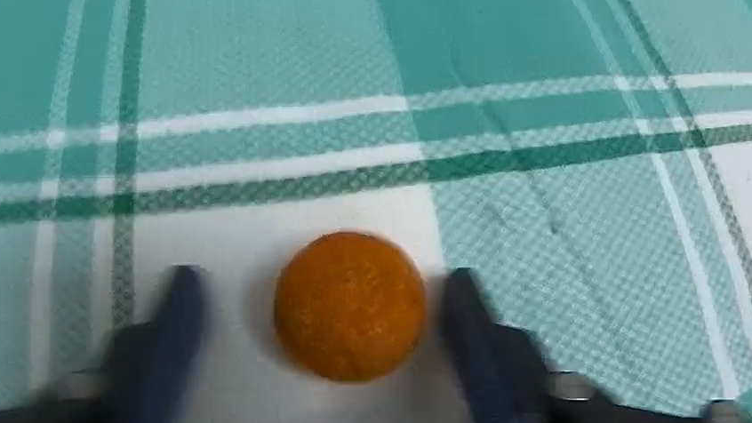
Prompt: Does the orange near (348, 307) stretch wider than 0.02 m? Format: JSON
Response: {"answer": true}

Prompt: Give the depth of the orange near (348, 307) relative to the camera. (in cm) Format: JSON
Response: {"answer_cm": 10.3}

